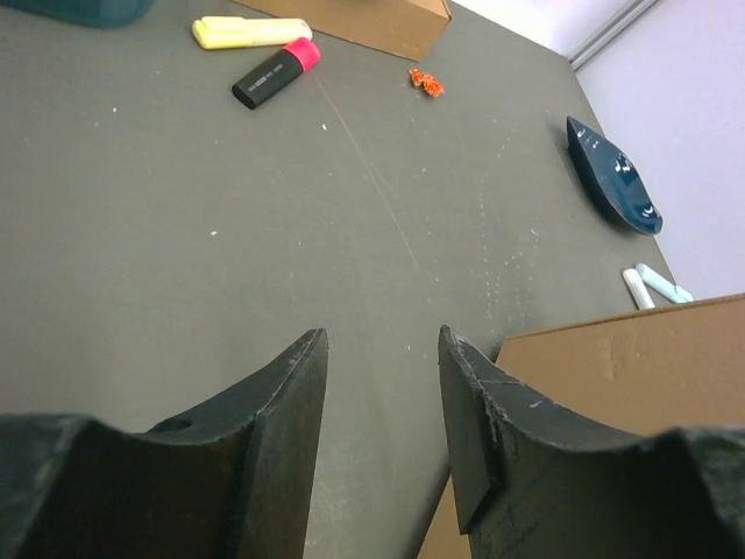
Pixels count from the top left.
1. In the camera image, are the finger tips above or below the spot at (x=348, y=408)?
above
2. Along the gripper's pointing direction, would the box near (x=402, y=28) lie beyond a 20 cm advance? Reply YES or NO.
YES
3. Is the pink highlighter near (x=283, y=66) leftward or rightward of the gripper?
left
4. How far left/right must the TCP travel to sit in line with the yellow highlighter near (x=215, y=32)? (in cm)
13.5 left
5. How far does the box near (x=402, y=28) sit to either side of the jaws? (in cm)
2.0 right
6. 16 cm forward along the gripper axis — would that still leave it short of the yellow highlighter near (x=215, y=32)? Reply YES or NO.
YES
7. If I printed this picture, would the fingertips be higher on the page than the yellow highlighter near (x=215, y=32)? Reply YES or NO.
NO
